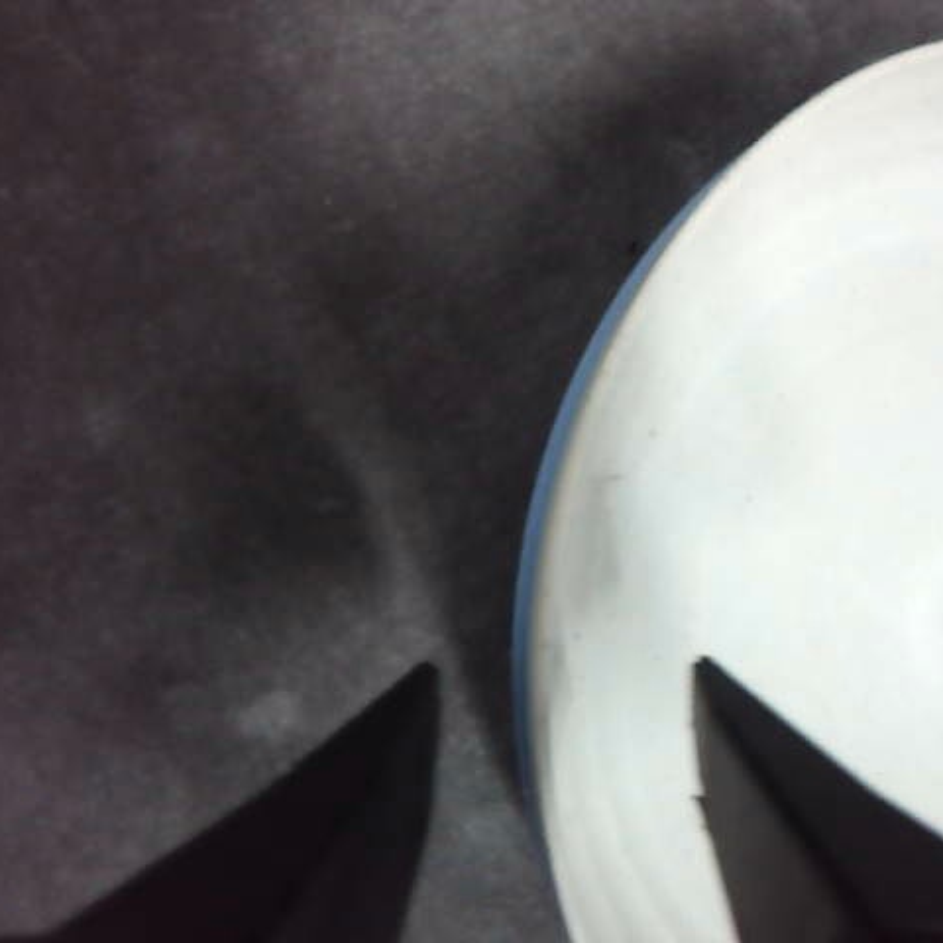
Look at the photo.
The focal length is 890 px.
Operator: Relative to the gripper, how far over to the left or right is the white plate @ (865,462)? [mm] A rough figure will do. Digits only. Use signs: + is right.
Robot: 56
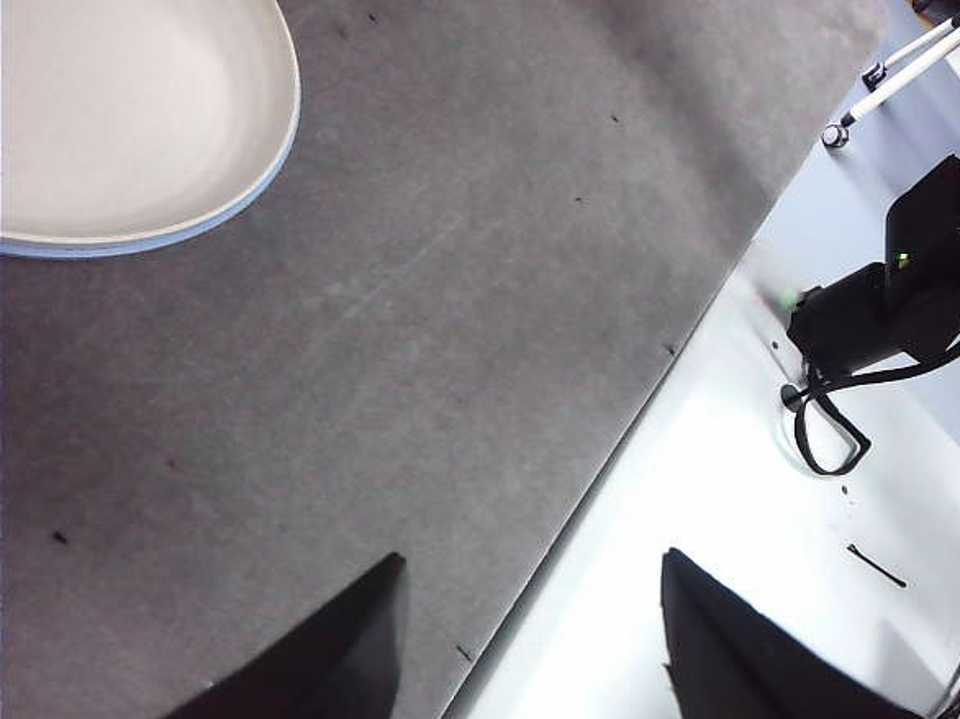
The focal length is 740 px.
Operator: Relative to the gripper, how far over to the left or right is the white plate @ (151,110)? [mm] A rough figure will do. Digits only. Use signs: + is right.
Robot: -163
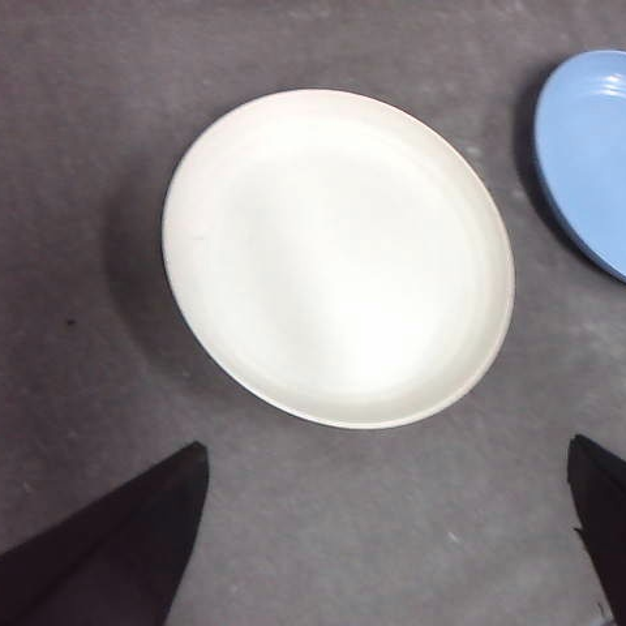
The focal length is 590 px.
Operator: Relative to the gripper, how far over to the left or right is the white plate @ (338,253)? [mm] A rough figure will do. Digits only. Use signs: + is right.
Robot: -32
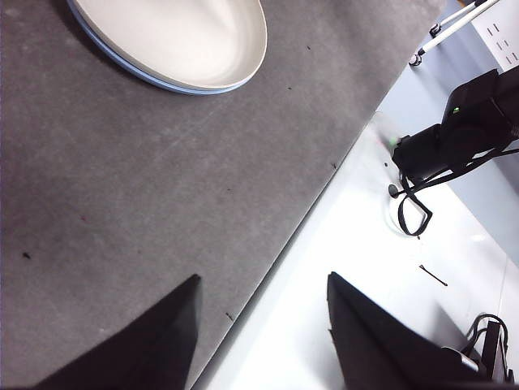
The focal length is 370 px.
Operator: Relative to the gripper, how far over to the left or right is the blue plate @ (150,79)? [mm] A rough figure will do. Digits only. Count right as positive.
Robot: -102
